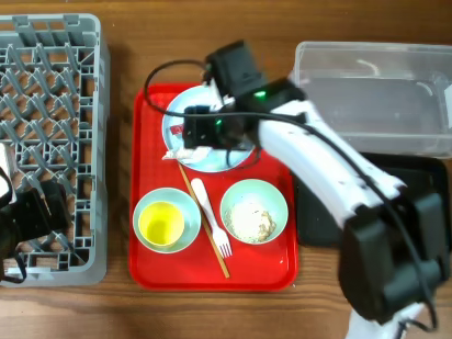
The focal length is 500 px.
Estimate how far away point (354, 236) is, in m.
0.455
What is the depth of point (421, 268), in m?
0.490
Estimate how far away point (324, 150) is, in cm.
53.3
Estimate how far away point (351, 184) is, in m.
0.496
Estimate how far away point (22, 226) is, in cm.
63.1
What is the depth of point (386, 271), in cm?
47.4
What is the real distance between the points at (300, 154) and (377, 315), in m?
0.184
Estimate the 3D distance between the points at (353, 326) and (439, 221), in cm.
19.4
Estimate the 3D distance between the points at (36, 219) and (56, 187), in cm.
5.0
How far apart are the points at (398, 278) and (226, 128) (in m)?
0.340
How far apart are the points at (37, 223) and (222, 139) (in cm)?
30.1
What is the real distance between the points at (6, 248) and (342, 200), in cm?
37.6
